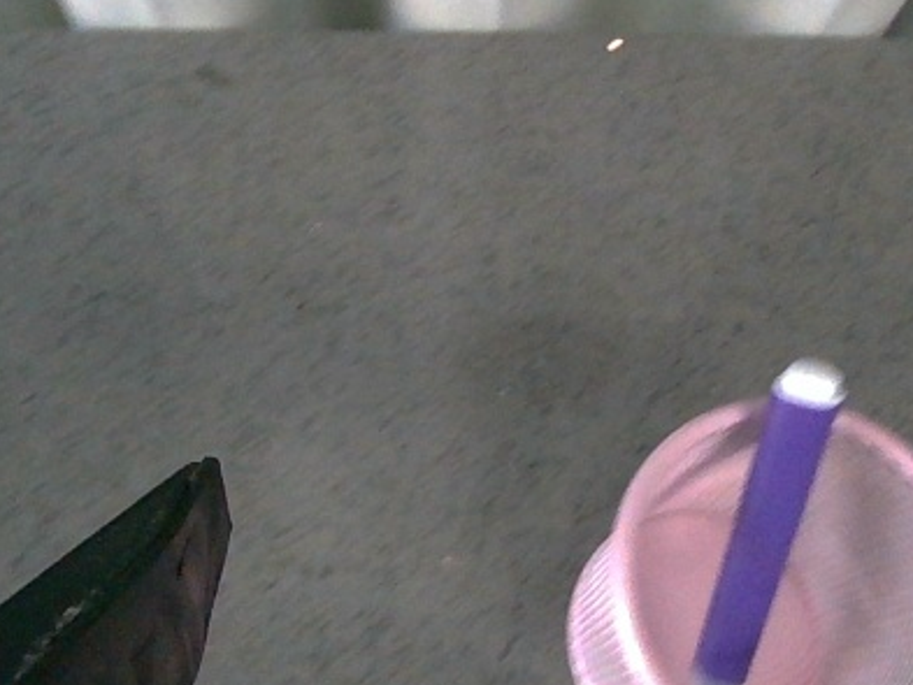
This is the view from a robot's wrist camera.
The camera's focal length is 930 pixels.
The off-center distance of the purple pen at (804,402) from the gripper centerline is 0.058 m to the right.
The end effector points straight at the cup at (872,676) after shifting 0.086 m to the right and 0.135 m down.
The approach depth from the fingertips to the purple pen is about 0.092 m.
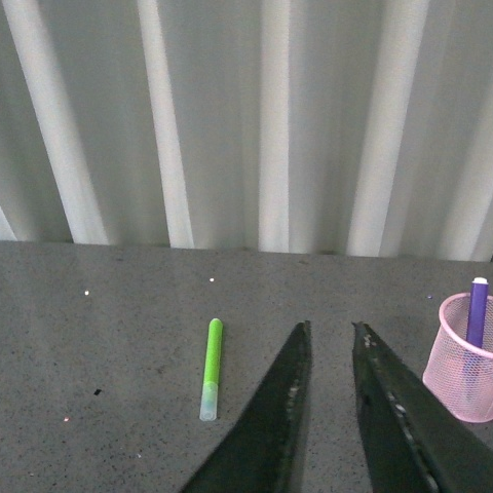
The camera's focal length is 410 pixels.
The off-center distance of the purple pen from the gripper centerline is 0.179 m to the right.
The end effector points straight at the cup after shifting 0.157 m to the right and 0.219 m down.
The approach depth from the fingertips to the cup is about 0.191 m.
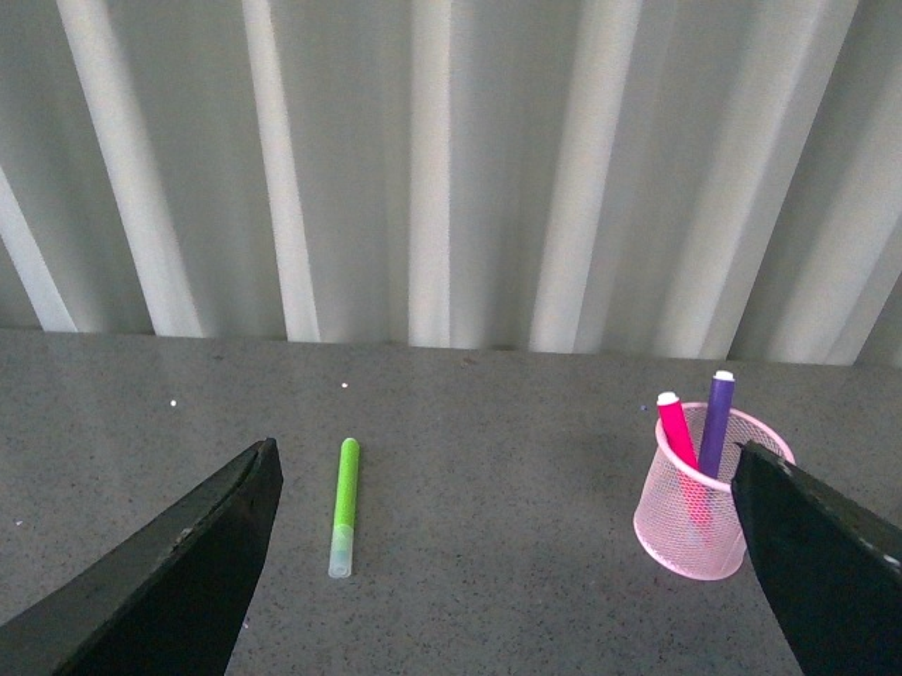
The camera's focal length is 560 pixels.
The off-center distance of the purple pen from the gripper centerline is 0.185 m to the right.
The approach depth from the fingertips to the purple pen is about 0.253 m.
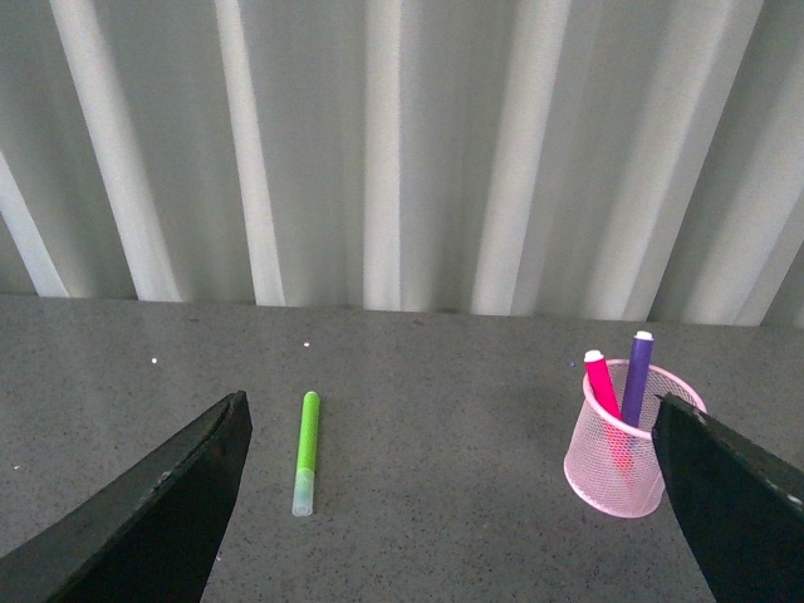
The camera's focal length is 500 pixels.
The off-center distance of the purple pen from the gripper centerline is 0.183 m to the right.
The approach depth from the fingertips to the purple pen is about 0.252 m.
